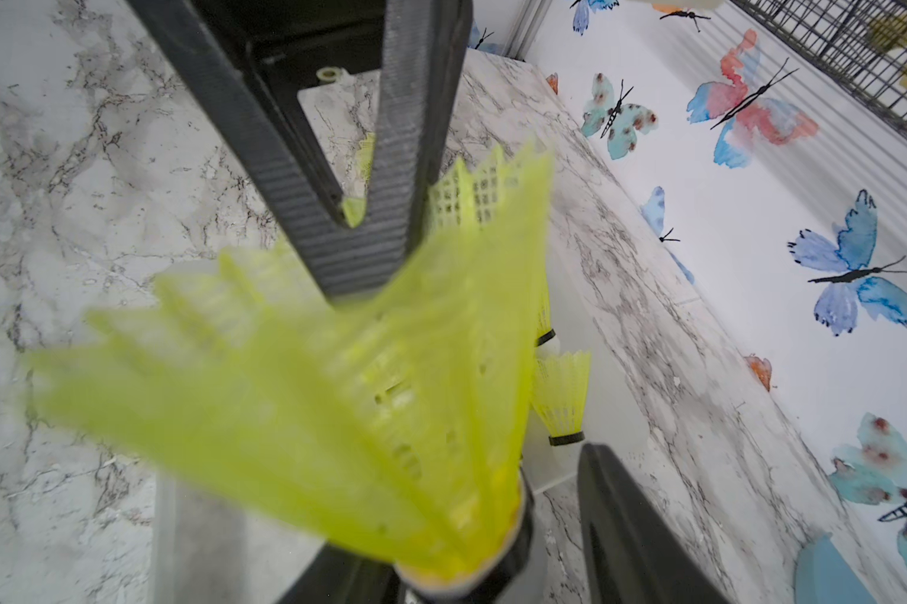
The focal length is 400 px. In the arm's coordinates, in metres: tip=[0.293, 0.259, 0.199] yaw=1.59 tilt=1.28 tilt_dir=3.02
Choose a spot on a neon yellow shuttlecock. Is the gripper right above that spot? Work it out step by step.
Neon yellow shuttlecock: at (563, 371)
Going straight down, the gripper lands at: (340, 582)
Offset right in the picture ≈ 0.120 m
Offset up in the picture ≈ 0.118 m
Picture right, in the arm's axes = (cos(yaw), sin(yaw)) = (cos(1.59), sin(1.59)) = (-0.019, 1.000)
Picture up, in the arm's axes = (-sin(yaw), cos(yaw)) = (-1.000, -0.019)
Move = offset right · picture right + offset up · picture up = 0.120 · (-0.019, 1.000) + 0.118 · (-1.000, -0.019) = (-0.120, 0.118) m
Goal = tip + move = (0.293, 0.259) + (-0.120, 0.118) = (0.173, 0.377) m
Distance to move = √((-0.120)² + 0.118²) = 0.168 m
Lined up (within 0.02 m)? 0.168 ≥ 0.02, so no
